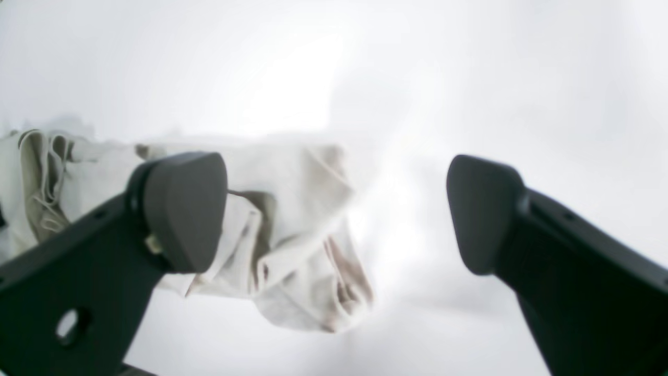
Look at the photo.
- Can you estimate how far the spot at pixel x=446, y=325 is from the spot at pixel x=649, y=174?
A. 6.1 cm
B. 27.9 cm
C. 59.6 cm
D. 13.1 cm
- D.
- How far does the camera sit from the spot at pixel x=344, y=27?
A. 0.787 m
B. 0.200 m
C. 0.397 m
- B.
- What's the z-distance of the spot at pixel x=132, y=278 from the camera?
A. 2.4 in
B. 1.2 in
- A.
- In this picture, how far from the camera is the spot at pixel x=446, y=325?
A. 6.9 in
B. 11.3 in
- A.
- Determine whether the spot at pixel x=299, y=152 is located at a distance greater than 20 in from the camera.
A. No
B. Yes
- A.
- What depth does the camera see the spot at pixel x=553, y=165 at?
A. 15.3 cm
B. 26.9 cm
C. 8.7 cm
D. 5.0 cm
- A.
